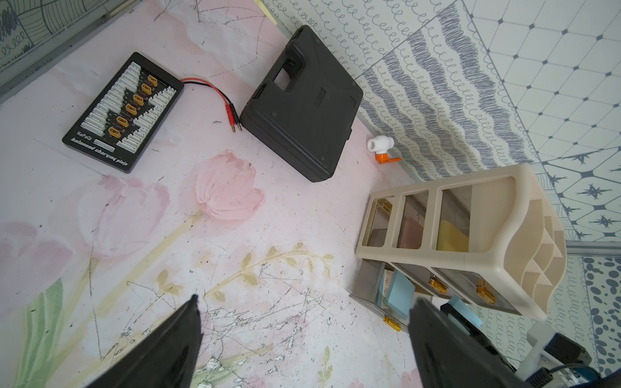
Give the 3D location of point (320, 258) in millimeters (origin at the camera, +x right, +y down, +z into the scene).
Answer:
(28, 130, 432)

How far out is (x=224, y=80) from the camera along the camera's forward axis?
0.38 m

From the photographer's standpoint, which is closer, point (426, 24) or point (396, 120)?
point (426, 24)

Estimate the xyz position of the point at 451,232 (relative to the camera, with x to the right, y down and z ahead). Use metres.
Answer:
(0.246, 0.070, 0.370)

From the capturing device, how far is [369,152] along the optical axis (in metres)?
0.57

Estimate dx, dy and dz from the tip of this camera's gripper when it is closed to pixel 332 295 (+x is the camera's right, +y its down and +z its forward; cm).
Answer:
(5.2, 14.8, 33.9)

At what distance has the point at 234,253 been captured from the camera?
0.34 metres

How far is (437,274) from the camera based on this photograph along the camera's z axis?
36.6 cm

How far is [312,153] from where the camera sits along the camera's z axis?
1.244ft

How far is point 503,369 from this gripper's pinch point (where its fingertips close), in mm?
65

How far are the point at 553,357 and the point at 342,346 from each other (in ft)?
0.98

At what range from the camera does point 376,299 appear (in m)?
0.41

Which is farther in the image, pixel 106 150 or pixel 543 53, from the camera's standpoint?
pixel 543 53

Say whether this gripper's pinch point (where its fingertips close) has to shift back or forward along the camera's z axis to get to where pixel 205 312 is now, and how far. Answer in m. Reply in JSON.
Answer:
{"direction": "forward", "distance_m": 0.214}

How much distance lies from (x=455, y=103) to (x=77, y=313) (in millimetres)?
701

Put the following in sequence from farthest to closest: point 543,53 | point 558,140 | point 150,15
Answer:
point 558,140 → point 543,53 → point 150,15

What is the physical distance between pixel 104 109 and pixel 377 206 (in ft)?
1.63

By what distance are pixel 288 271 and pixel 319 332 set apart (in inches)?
5.00

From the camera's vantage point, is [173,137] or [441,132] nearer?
[173,137]

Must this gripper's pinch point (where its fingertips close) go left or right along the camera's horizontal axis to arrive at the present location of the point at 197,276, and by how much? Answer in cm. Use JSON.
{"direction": "left", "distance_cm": 15.5}

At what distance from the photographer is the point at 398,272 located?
429 millimetres

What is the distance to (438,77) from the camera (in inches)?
17.80

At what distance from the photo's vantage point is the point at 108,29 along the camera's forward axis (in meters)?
0.29

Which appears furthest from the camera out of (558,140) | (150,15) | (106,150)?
(558,140)

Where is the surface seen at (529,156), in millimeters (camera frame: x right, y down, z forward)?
(524, -69, 510)

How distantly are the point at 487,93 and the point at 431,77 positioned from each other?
11.1cm

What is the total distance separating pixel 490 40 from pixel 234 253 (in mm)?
544
